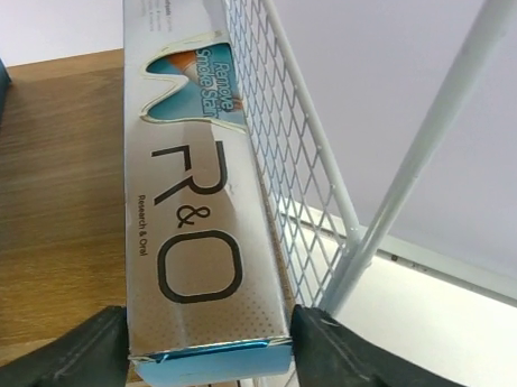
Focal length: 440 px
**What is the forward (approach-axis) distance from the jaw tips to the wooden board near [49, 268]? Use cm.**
3 centimetres

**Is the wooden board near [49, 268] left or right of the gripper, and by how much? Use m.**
0.07 metres to the left

